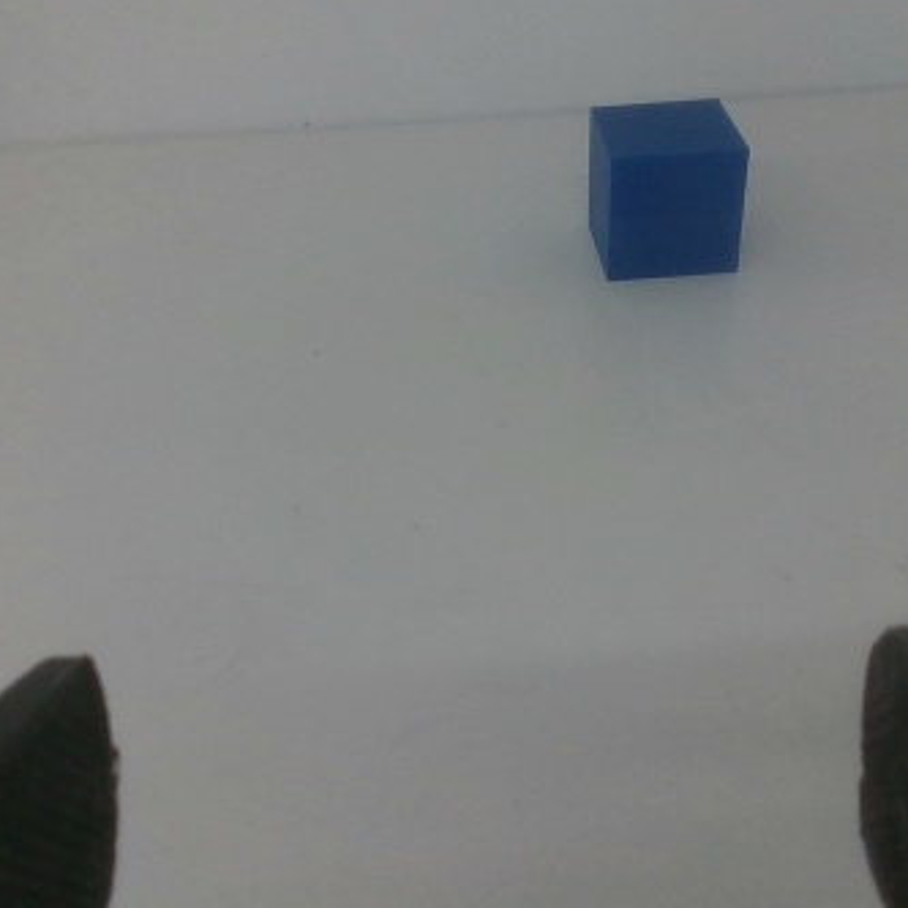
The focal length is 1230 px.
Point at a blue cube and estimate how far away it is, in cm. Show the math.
Position in the image: (666, 145)
Edges: (663, 105), (675, 274)
Span in pixels = sqrt((675 - 663)**2 + (274 - 105)**2) = 169 px
Physical span ~ 6.3 cm
Depth = focal length * physical span / span in pixels = 1230 * 6.3 / 169 = 45.9 cm
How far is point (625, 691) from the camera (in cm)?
30.5
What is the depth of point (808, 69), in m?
0.610
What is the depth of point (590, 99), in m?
0.611
